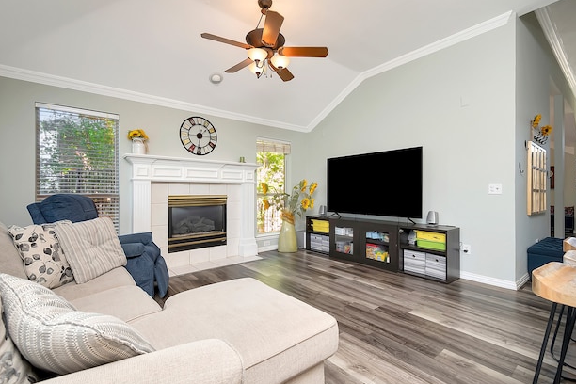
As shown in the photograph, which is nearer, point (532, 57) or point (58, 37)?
point (58, 37)

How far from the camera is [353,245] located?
4.19 meters

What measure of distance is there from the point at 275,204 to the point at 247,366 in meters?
4.30

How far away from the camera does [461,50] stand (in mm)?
3472

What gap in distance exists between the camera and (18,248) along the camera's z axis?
1749 millimetres

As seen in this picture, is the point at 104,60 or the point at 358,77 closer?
the point at 104,60

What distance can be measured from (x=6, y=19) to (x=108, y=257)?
2.39 meters

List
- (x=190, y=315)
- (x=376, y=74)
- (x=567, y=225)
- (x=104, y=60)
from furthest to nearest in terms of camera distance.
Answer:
(x=567, y=225), (x=376, y=74), (x=104, y=60), (x=190, y=315)

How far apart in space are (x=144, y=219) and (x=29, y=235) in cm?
185

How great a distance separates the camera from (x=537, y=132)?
363 centimetres

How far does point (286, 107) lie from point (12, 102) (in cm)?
354

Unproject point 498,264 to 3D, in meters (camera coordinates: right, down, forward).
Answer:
(2.36, 0.81, 3.17)

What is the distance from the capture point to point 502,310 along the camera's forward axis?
2.53 meters

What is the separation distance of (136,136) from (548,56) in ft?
19.3

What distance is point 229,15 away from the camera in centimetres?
310

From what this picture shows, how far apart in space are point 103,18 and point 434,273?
456cm

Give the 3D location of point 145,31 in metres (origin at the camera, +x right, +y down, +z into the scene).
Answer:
(-1.56, -1.75, 3.03)

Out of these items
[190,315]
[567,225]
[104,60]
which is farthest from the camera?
[567,225]

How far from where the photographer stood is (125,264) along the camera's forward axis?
7.81 ft

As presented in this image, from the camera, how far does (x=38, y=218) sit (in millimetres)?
2249

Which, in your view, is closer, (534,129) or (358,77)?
(534,129)

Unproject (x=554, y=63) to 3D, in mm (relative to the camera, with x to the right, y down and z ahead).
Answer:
(4159, -2004, 4398)

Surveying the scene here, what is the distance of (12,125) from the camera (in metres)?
2.97
